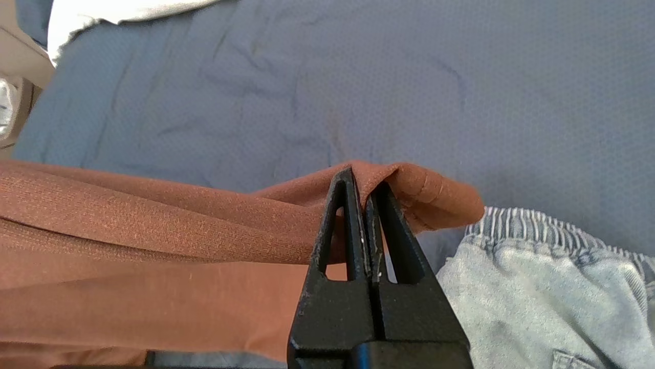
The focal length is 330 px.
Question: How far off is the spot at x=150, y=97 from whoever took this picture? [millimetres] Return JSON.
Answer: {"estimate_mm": 438}

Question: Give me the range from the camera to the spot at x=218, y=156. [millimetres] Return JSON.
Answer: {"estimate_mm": 384}

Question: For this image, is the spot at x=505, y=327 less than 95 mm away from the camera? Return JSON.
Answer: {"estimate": false}

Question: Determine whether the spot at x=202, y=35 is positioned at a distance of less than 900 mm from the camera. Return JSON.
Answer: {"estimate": true}

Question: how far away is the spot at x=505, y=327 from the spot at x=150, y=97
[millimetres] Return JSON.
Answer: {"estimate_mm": 470}

